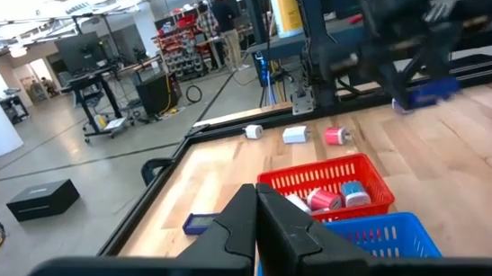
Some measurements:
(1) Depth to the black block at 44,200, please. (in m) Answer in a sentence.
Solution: Seen from the camera, the black block at 44,200 lies at a depth of 2.55 m.
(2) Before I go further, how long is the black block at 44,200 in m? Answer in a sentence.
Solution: In the real world, the longest dimension of the black block at 44,200 is about 0.63 m.
